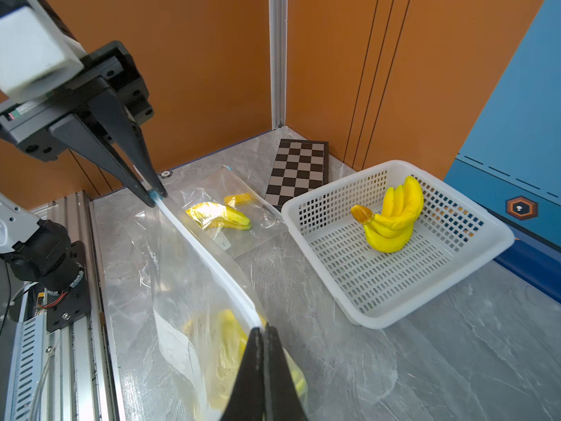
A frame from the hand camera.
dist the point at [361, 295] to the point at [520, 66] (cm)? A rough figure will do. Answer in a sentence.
Between the point at [361, 295] and the point at [520, 66], the distance is 44 centimeters.
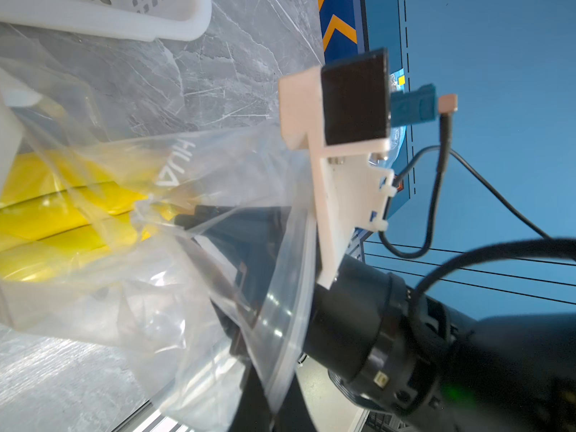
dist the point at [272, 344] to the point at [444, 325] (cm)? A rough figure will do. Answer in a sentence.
Between the point at [272, 344] and the point at [444, 325], the distance is 9 centimeters.
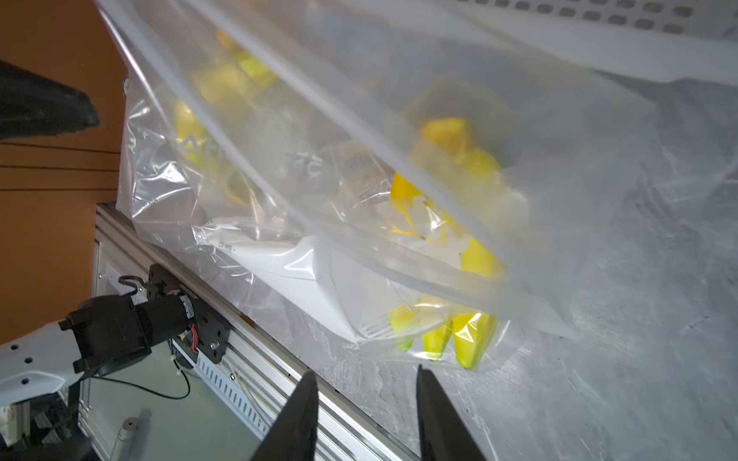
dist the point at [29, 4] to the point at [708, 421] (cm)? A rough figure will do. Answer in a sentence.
Between the point at [29, 4] and the point at [708, 421], the distance is 87 centimeters.
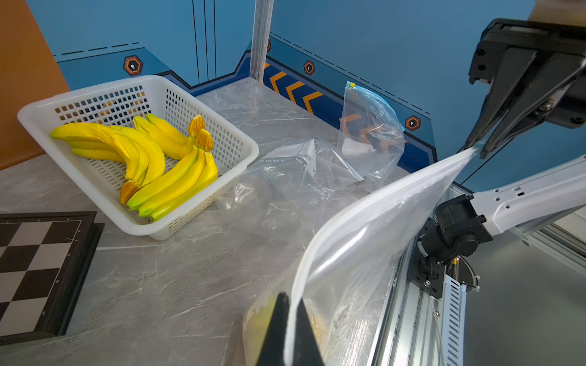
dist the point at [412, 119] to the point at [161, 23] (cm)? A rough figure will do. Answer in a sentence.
Between the point at [412, 119] and the point at [161, 23], the distance is 74 centimeters.
